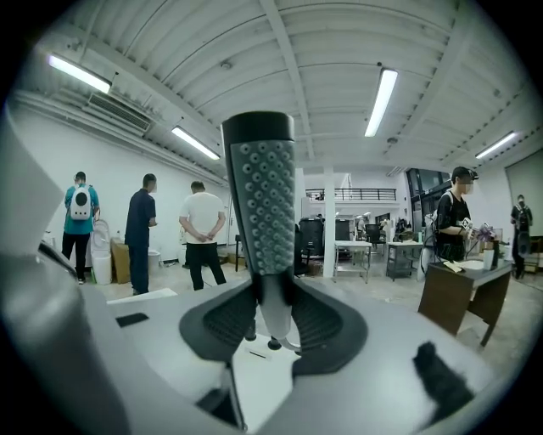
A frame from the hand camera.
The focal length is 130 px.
[request] Give the depth of point (x=344, y=225) relative to the camera.
a. 1.85 m
b. 2.94 m
c. 1.17 m
[reply] b.
[request] Guess how far point (x=344, y=259) is from the lens.
a. 1.33 m
b. 2.92 m
c. 6.40 m
[reply] b.
[request] How far apart, point to point, are point (x=344, y=259) and point (x=344, y=225)?
a. 1.43 m
b. 0.52 m
c. 0.86 m
[reply] c.
[request] What depth would a depth sensor at the camera report for point (x=182, y=111)?
a. 1.42 m
b. 2.63 m
c. 0.77 m
d. 0.41 m
[reply] a.
